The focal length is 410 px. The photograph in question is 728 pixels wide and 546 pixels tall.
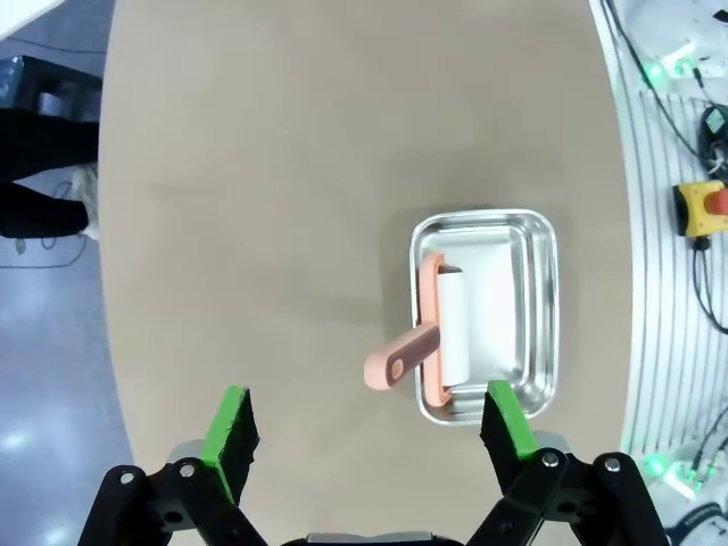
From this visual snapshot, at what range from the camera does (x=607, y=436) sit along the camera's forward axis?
39.0cm

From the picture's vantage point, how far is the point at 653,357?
1.708 ft

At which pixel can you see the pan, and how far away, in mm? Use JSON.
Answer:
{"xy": [535, 320], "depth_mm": 377}

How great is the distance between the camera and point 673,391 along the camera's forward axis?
521 millimetres

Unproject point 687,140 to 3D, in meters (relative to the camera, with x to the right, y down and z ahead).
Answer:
(0.521, -0.222, 0.489)

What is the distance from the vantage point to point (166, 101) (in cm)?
40.1

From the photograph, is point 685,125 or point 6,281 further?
point 6,281

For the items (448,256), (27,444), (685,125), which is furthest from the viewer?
(27,444)

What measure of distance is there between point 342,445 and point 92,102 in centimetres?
154.8

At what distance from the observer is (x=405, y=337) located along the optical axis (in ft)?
0.937

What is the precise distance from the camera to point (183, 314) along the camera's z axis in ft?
1.361

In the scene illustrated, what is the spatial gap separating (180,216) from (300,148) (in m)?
0.147

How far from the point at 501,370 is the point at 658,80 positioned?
529 millimetres

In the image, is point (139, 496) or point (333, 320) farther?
point (333, 320)

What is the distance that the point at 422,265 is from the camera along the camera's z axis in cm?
33.8

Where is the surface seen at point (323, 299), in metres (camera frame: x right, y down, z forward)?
(-0.038, 0.020, 0.402)

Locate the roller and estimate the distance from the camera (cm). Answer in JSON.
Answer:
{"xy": [423, 342], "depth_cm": 29.7}

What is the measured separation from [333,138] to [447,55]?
0.486 feet

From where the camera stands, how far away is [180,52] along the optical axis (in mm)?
396
